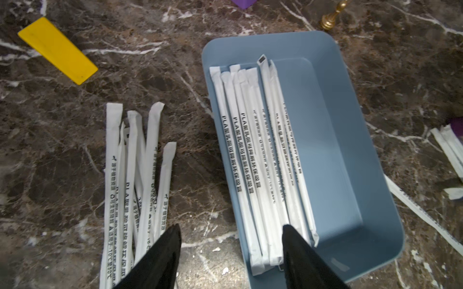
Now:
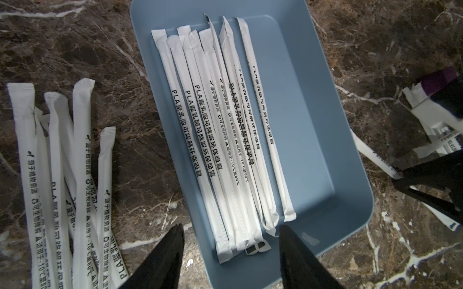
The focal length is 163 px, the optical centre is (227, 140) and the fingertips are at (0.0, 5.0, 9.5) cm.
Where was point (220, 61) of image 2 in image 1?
[262, 94]
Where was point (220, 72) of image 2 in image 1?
[262, 103]
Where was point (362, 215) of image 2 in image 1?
[391, 249]
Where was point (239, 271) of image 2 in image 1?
[272, 285]
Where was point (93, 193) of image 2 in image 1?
[154, 195]
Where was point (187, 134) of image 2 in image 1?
[231, 154]
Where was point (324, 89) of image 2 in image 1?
[355, 125]
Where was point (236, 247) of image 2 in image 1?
[269, 262]
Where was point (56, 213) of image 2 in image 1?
[127, 208]
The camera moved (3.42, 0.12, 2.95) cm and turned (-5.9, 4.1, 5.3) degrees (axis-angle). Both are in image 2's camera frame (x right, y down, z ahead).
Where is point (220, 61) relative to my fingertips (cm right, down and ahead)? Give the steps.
In image 1: (262, 94)
Lens distortion: small
Without the rotation = (262, 94) rotated by (5.9, -4.1, -5.3) degrees = (246, 73)
Disparity in x = 246 − 220 = 26 px
Pixels from centre = 246 − 227 = 19 px
Depth = (focal length × move right − pixels from centre × move ahead) ÷ disparity = (163 × 3.42 − 19 × 2.95) ÷ 26 = (557.46 − 56.05) ÷ 26 = 501.41 ÷ 26 = 19.3 cm
Right of the camera ≈ -0.9 cm
Down from the camera ≈ -8.8 cm
From the fingertips = (right, down, depth) − fingertips = (-0.9, -8.8, 19.3) − (0.0, 5.0, 9.5) = (-0.9, -13.8, 9.8) cm
Between the fingers? no
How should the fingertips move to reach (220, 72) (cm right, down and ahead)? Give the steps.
In image 1: (262, 103)
Lens distortion: small
Without the rotation = (262, 103) rotated by (5.9, -4.1, -5.3) degrees = (246, 83)
Disparity in x = 246 − 220 = 26 px
Pixels from centre = 246 − 227 = 19 px
Depth = (focal length × move right − pixels from centre × move ahead) ÷ disparity = (163 × 3.42 − 19 × 2.95) ÷ 26 = (557.46 − 56.05) ÷ 26 = 501.41 ÷ 26 = 19.3 cm
Right of the camera ≈ -0.8 cm
Down from the camera ≈ -7.6 cm
From the fingertips = (right, down, depth) − fingertips = (-0.8, -7.6, 19.3) − (0.0, 5.0, 9.5) = (-0.8, -12.6, 9.8) cm
Between the fingers? no
